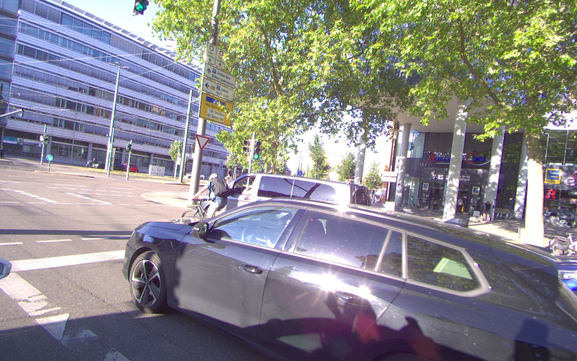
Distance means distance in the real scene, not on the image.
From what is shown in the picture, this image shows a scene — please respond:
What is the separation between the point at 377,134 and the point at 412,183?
66.5 feet

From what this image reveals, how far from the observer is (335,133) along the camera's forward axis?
18.5m

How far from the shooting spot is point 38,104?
47950mm

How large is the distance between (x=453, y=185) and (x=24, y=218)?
24634 mm

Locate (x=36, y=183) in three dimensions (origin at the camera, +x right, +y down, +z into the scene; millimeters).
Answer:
(-13253, -285, 15521)

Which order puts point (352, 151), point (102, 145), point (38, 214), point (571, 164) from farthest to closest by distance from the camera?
point (102, 145) → point (352, 151) → point (571, 164) → point (38, 214)

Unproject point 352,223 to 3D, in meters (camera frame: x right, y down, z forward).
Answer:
(0.50, 0.27, 2.35)

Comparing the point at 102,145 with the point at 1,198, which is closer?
the point at 1,198

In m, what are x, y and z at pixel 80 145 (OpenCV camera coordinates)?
(-38.06, -7.48, 53.97)

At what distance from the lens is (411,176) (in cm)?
3892

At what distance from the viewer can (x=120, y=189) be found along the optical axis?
18.8 metres

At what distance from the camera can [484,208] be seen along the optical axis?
30128 mm

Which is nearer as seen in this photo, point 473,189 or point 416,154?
point 473,189

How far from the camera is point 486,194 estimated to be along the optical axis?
3039 cm

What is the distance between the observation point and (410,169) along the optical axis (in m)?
39.0

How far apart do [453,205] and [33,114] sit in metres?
60.6

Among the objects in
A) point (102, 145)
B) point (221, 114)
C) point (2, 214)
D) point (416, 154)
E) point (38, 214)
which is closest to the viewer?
point (2, 214)

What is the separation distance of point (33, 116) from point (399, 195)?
187ft

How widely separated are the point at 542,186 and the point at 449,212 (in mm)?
12129

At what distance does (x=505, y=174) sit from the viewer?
3337cm

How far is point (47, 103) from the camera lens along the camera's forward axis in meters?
48.9

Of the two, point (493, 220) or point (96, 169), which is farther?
point (96, 169)

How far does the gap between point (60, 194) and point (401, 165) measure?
3227 cm
